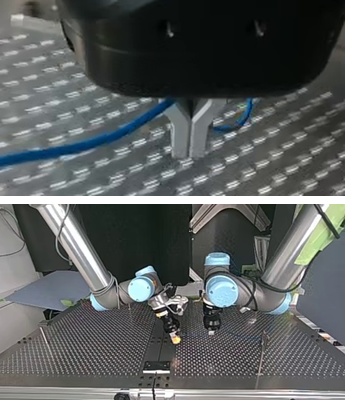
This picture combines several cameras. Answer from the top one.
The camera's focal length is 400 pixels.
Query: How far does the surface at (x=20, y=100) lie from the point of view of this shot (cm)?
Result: Roughly 25.7 cm from the viewpoint.
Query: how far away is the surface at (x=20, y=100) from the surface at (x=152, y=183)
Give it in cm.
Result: Roughly 10.1 cm in a straight line.
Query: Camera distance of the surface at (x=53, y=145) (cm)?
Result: 23.5 cm, roughly.
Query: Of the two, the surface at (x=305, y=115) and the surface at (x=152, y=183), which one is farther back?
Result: It's the surface at (x=305, y=115).
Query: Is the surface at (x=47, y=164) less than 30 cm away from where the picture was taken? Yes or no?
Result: yes
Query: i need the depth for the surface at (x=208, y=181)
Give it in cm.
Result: Roughly 23.9 cm.
